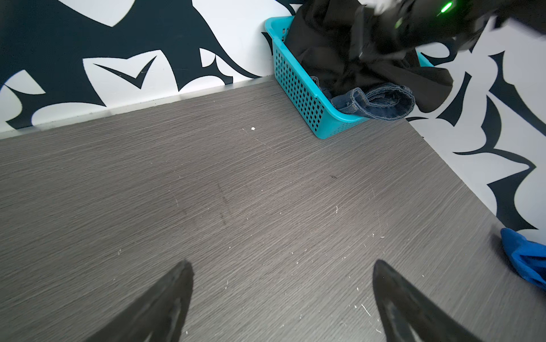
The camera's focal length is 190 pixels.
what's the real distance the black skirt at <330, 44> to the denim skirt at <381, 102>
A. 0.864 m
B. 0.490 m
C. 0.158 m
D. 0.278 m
C.

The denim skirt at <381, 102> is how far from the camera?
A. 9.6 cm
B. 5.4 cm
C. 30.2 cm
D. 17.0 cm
C.

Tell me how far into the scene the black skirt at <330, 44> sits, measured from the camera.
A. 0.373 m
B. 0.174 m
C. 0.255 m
A.

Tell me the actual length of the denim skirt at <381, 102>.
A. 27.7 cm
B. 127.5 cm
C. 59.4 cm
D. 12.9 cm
D.

